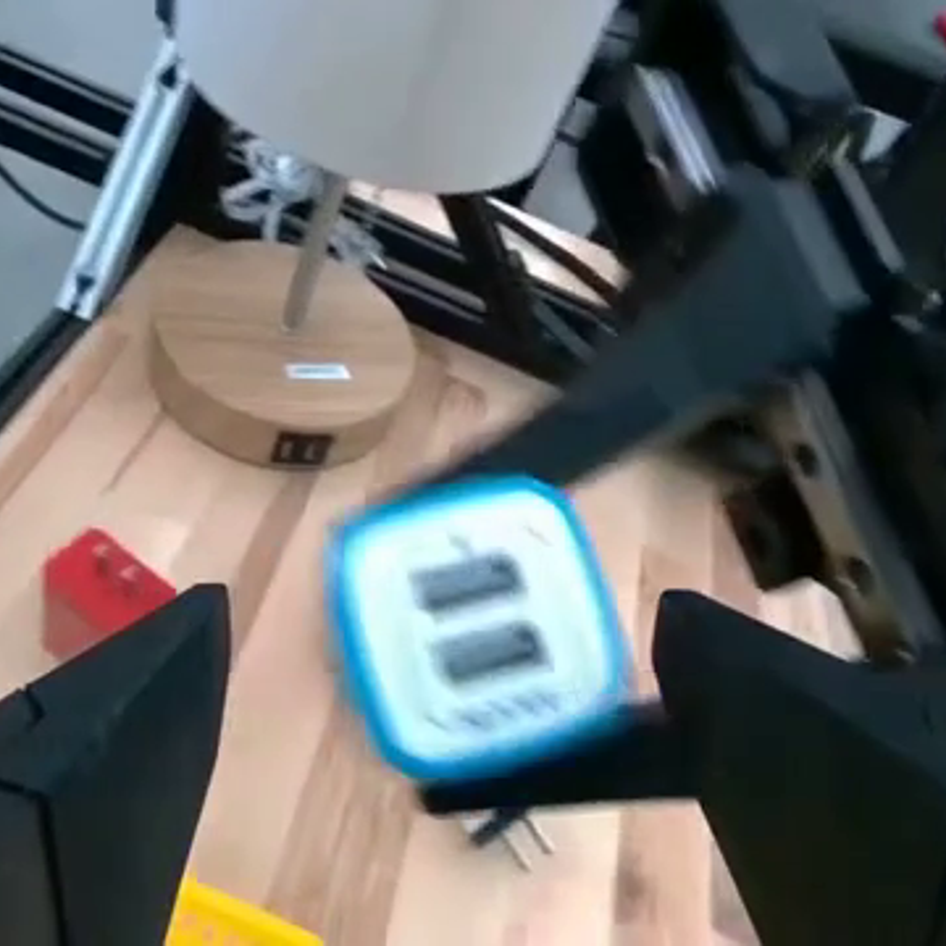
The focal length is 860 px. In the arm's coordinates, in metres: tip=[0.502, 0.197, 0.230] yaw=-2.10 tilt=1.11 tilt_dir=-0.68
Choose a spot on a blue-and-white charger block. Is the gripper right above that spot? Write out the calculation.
Blue-and-white charger block: at (474, 605)
Where the gripper would land: (446, 624)
Error right in the picture ≈ 0.001 m
Error up in the picture ≈ -0.002 m
Picture right, in the arm's axes = (cos(yaw), sin(yaw)) = (cos(-2.10), sin(-2.10)) = (-0.505, -0.863)
Picture up, in the arm's axes = (-sin(yaw), cos(yaw)) = (0.863, -0.505)
Move = error right × picture right + error up × picture up = 0.001 × (-0.505, -0.863) + (-0.002) × (0.863, -0.505) = (-0.002, 0.000) m
Target = tip + move = (0.502, 0.197) + (-0.002, 0.000) = (0.500, 0.197) m
Distance to move = √((-0.002)² + 0.000²) = 0.002 m
Lined up (within 0.02 m)? 0.002 < 0.02, so yes
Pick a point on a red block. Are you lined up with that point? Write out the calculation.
Red block: at (106, 589)
Where the gripper would land: (446, 624)
Error right in the picture ≈ -0.052 m
Error up in the picture ≈ 0.113 m
Picture right, in the arm's axes = (cos(yaw), sin(yaw)) = (cos(-2.10), sin(-2.10)) = (-0.505, -0.863)
Picture up, in the arm's axes = (-sin(yaw), cos(yaw)) = (0.863, -0.505)
Move = error right × picture right + error up × picture up = -0.052 × (-0.505, -0.863) + 0.113 × (0.863, -0.505) = (0.124, -0.012) m
Target = tip + move = (0.502, 0.197) + (0.124, -0.012) = (0.626, 0.185) m
Distance to move = √(0.124² + (-0.012)²) = 0.125 m
Lined up (within 0.02 m)? 0.125 ≥ 0.02, so no
